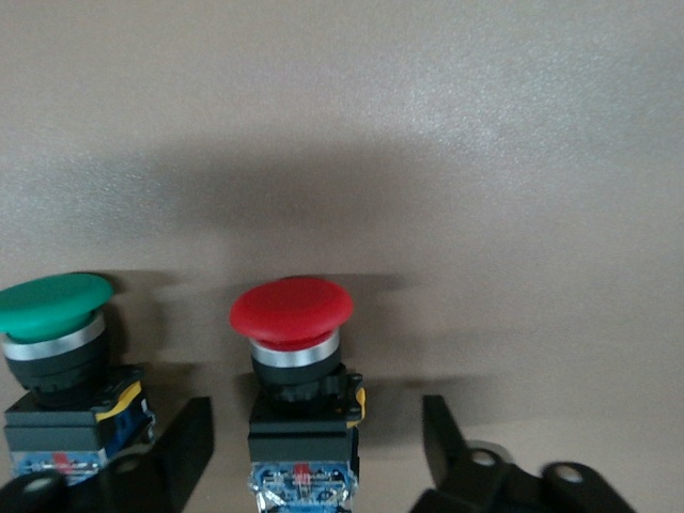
Which way should the gripper drift, left or right, to bump into the green-capped button at 50,307? -> Left
If you scanned the image starting at its right edge, which would you reach last, the green-capped button at 50,307 or the red button at 291,314? -> The green-capped button
